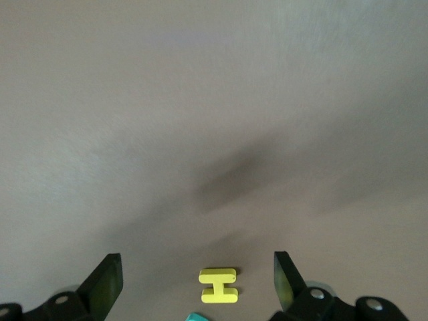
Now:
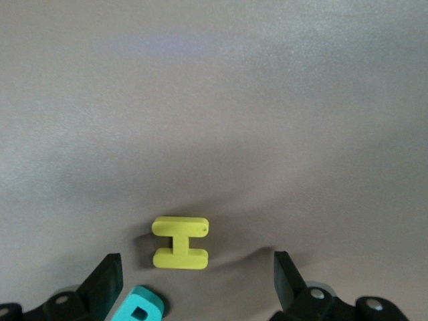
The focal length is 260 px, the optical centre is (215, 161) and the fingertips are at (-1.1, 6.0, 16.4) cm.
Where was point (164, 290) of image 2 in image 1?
[210, 316]
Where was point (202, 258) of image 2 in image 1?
[234, 295]
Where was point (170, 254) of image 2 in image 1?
[212, 294]
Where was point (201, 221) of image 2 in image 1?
[231, 272]
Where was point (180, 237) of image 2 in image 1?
[218, 283]
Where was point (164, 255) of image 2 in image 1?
[208, 295]
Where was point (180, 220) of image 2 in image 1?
[216, 272]
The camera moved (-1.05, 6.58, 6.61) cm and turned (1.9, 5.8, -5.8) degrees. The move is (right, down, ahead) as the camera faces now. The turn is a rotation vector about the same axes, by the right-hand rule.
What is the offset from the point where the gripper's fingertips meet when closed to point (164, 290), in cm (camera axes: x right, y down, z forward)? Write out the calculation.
Same point in image 1: (210, 316)
Lens distortion: small
Corrected for the turn = (210, 316) rotated by (-1.9, -5.8, 5.8) degrees = (167, 327)
Disparity in y = 327 - 290 = 37 px
Pixels from centre = 327 - 161 = 166 px
Depth = (focal length * move down - pixels from centre * move ahead) / disparity = (260 * 6.58 - 166 * 6.61) / 37 = (1710.8 - 1097.26) / 37 = 613.54 / 37 = 16.6 cm
Right of the camera = (x - centre x) * depth / focal length = (164 - 215) * 16.6 / 260 = -3.3 cm
Down from the camera = (y - centre y) * depth / focal length = (290 - 161) * 16.6 / 260 = 8.2 cm
From the fingertips = (right, down, depth) - fingertips = (-3.3, 8.2, 16.6) - (-1.1, 6.0, 16.4) = (-2.2, 2.2, 0.2) cm
Between the fingers? no
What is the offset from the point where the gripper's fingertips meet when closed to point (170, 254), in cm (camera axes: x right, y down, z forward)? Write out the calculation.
Same point in image 1: (212, 294)
Lens distortion: small
Corrected for the turn = (212, 294) rotated by (-1.9, -5.8, 5.8) degrees = (171, 304)
Disparity in y = 304 - 254 = 50 px
Pixels from centre = 304 - 161 = 143 px
Depth = (focal length * move down - pixels from centre * move ahead) / disparity = (260 * 6.58 - 143 * 6.61) / 50 = (1710.8 - 945.23) / 50 = 765.57 / 50 = 15.3 cm
Right of the camera = (x - centre x) * depth / focal length = (170 - 215) * 15.3 / 260 = -2.6 cm
Down from the camera = (y - centre y) * depth / focal length = (254 - 161) * 15.3 / 260 = 5.5 cm
From the fingertips = (right, down, depth) - fingertips = (-2.6, 5.5, 15.3) - (-1.1, 6.0, 16.4) = (-1.5, -0.5, -1.1) cm
Between the fingers? yes
